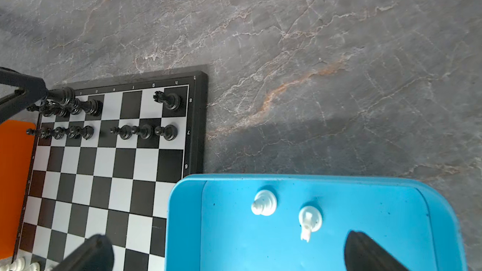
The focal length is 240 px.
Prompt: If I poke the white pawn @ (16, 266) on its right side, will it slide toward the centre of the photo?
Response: no

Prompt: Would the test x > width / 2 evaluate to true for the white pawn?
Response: no

